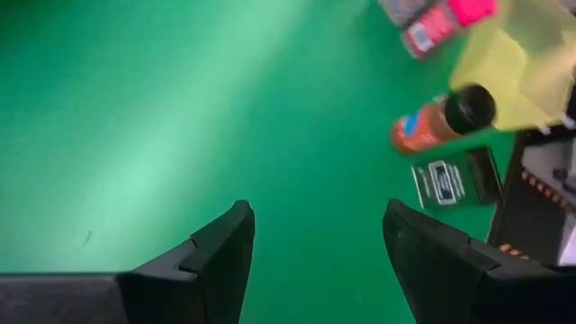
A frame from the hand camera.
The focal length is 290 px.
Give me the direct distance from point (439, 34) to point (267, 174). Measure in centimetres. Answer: 26.4
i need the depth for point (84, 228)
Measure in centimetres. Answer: 24.1
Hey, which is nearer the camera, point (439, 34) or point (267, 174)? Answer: point (267, 174)
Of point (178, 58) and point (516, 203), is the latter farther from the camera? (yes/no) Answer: yes
